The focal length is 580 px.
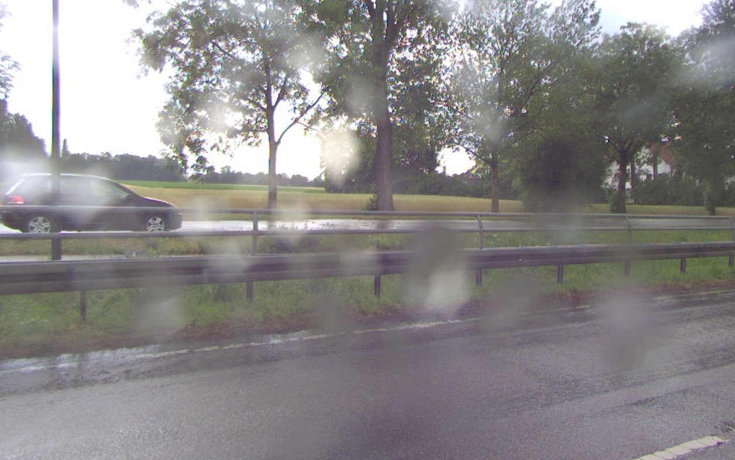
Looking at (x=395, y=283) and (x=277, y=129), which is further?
(x=277, y=129)

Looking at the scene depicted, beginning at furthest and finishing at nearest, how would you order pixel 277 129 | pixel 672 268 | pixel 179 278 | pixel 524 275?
pixel 277 129 > pixel 672 268 > pixel 524 275 > pixel 179 278

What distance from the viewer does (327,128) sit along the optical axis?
2568 cm

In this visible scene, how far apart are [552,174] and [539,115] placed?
387cm

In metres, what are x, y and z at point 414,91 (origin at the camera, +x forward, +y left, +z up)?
(27.52, -2.25, 6.40)

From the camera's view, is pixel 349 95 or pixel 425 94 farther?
pixel 425 94

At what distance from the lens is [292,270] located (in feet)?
24.5

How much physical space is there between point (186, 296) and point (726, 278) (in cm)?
1028

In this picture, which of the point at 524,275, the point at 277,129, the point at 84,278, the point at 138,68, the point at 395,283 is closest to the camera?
the point at 84,278

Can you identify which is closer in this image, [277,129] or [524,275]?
[524,275]

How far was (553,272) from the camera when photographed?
10805 mm

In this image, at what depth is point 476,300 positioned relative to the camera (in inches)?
325

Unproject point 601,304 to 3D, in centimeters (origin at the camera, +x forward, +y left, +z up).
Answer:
(851, -338, -102)

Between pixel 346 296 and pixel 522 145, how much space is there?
3299cm

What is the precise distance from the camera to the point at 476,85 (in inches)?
1204

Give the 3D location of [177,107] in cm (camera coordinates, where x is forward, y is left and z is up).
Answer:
(2116, 711, 439)

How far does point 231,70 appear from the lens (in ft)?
72.3

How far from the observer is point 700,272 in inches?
471

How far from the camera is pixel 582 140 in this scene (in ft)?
121

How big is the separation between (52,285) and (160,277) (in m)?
1.10

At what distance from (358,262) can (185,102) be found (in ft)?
51.9

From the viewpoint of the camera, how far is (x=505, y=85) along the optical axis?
1277 inches

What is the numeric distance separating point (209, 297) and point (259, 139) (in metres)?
20.1
